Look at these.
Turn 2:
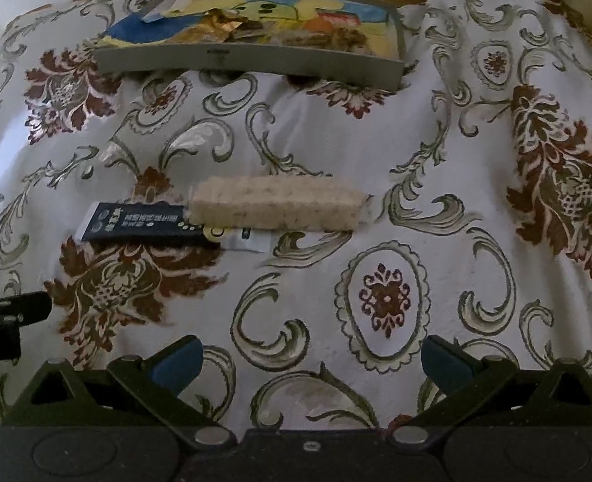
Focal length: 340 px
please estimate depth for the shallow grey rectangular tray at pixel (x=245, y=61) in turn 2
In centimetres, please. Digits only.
30.4
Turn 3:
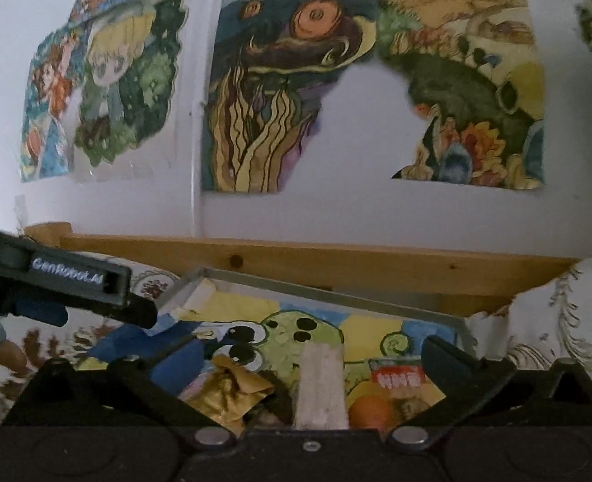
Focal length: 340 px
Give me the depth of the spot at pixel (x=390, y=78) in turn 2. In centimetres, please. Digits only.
29.4
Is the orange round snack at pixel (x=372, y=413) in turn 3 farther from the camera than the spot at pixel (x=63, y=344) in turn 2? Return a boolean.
True
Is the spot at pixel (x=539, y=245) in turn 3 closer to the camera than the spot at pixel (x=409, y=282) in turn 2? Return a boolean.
False
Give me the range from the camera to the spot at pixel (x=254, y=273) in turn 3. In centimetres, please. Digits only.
45.2
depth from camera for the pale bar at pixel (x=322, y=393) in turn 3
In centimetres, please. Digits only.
10.1
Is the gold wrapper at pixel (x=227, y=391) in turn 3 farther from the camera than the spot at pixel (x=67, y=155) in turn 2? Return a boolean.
False
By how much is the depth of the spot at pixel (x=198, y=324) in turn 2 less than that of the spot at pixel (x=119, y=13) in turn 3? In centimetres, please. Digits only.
30.5
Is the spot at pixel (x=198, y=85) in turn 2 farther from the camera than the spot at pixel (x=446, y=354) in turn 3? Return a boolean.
True
